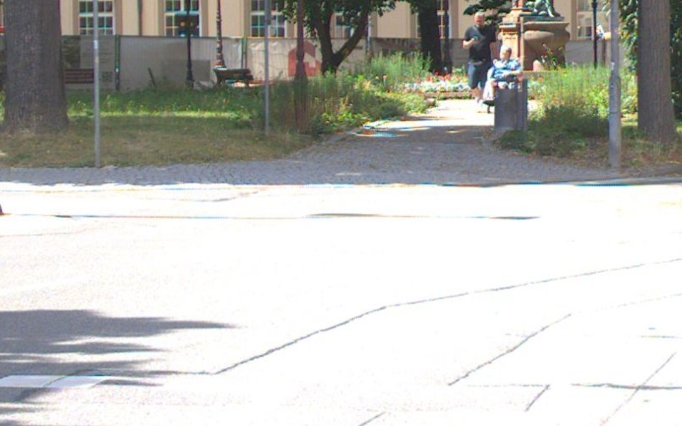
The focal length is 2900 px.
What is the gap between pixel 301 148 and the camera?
126 ft

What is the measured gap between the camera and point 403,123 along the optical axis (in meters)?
46.0

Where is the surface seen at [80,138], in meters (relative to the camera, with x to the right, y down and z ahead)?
(-3.32, -0.95, 37.25)

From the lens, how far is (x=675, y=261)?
870 inches

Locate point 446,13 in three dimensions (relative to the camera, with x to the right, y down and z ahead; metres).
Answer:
(2.82, -5.28, 77.12)

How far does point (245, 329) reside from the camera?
16599 millimetres

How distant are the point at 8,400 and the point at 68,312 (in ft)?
14.6

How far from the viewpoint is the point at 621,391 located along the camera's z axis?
1366cm

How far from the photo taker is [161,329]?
1672cm

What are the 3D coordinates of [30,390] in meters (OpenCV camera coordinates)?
(-1.43, 0.82, 13.58)

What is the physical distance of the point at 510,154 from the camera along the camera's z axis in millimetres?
39320

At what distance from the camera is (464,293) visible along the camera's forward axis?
763 inches

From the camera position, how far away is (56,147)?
36.9 m
